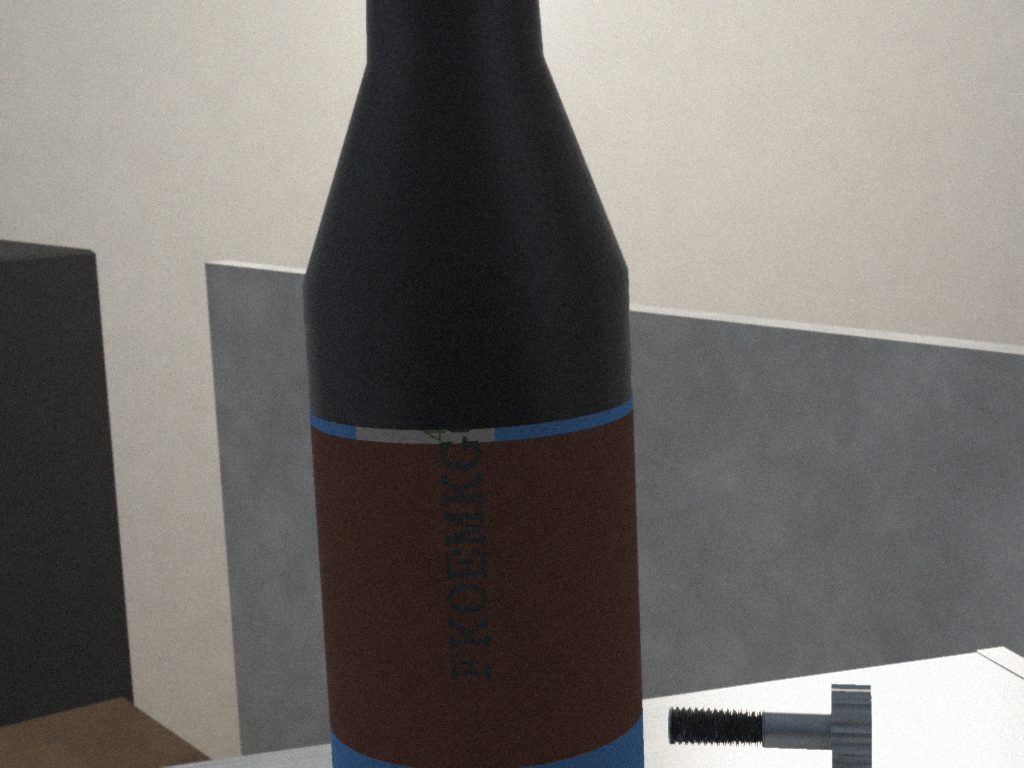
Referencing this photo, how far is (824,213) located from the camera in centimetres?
329.4

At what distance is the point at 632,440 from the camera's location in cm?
29.6

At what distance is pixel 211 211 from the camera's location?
308.7 cm

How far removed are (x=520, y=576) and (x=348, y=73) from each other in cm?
290.0

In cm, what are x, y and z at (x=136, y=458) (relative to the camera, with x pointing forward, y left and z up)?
(313.6, 73.0, -14.5)

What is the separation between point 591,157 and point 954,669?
2.771m

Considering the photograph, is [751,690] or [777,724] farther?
[751,690]

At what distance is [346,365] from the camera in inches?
10.95

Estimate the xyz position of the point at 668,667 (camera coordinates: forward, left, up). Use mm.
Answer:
(929, -90, -163)

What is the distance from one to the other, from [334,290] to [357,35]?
2.891 meters

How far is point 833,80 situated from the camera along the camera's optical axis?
3254 mm

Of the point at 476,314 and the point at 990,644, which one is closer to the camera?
the point at 476,314

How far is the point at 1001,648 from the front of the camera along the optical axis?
49.1 centimetres

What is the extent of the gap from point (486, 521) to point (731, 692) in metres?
0.213

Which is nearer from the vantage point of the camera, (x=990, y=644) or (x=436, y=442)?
(x=436, y=442)

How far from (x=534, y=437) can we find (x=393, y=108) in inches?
2.42

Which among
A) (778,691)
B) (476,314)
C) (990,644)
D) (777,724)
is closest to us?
(476,314)

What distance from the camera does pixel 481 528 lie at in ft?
0.900

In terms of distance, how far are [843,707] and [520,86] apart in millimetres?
192

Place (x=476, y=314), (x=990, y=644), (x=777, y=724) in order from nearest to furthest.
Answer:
1. (x=476, y=314)
2. (x=777, y=724)
3. (x=990, y=644)

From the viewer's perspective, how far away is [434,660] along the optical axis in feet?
0.916

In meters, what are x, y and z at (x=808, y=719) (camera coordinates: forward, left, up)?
(0.401, -0.074, -0.083)

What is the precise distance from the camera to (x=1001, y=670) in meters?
0.474
